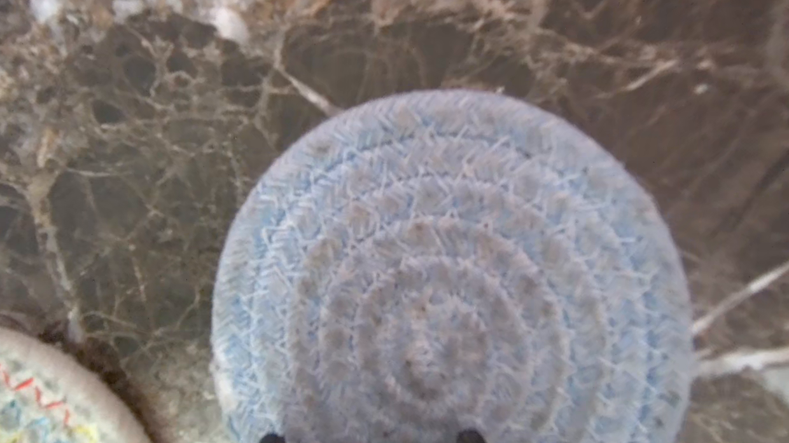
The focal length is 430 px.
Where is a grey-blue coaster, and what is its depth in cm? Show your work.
Position in the image: (450, 283)
Edges: (221, 403), (681, 269)
Apparent size = sqrt((681 - 221)^2 + (403 - 269)^2) = 479 px
Real size ≈ 10.5 cm
Depth = focal length * real size / apparent size = 430 * 10.5 / 479 = 9.4 cm
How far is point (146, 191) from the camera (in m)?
0.10
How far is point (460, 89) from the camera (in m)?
0.09
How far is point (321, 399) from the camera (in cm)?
9.8
